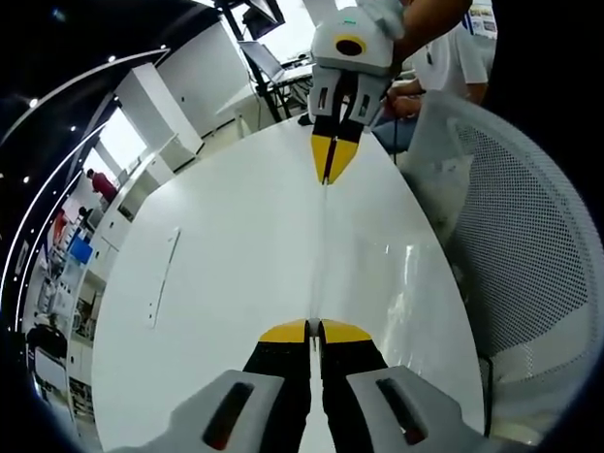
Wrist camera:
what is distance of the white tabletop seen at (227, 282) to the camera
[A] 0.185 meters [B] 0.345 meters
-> [B]
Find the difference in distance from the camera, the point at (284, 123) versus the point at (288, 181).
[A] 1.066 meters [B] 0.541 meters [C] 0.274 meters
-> [C]
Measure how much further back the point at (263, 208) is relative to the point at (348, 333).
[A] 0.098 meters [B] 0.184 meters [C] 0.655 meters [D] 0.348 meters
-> [D]
